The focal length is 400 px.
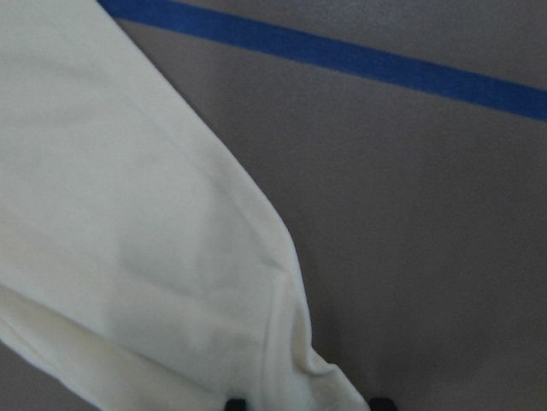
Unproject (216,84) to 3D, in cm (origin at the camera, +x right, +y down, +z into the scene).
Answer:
(-2.0, -4.2, 14.0)

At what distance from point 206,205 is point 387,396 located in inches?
3.85

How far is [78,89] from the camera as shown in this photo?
140 mm

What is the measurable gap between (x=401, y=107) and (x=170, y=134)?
8.2 cm

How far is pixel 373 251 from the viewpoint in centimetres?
14.3

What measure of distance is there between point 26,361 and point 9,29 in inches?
4.81

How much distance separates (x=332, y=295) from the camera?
0.474 feet

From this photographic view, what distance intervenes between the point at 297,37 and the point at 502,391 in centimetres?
14.9

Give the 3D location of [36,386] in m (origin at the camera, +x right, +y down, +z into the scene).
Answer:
(-0.091, 0.069, 0.150)

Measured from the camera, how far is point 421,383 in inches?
5.76

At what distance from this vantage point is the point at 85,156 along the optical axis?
0.468 ft

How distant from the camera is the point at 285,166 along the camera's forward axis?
0.14 metres

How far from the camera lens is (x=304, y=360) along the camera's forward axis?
144 millimetres

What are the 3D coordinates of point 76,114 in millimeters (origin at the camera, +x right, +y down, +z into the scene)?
(-71, -32, 141)

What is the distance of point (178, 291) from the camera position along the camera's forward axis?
145 mm

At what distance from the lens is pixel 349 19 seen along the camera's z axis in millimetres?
137

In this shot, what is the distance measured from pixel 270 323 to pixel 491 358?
8.2cm

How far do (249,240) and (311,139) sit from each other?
0.139ft
